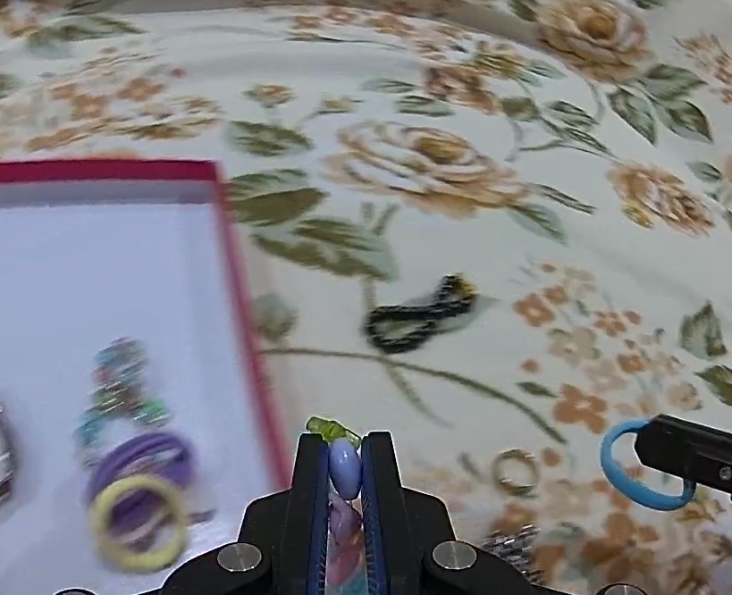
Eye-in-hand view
[request] So how far away from us is point (444, 349) in this picture?
[reply] It's about 301 mm away.
[request] Depth to point (65, 312), please.
[reply] Its depth is about 240 mm.
[request] Which sits closer to the camera, point (256, 552) or point (589, 582), in this frame?
[reply] Point (256, 552), I think.
[request] What's the distance from my viewpoint to point (321, 469)?
[reply] 104 mm or so.
[request] Tell me how far it is between point (65, 312) and point (444, 349).
[reply] Best guess: 200 mm.
[request] Tell me how far into the scene point (449, 134) sits, measured from the camera.
[reply] Point (449, 134) sits about 453 mm away.
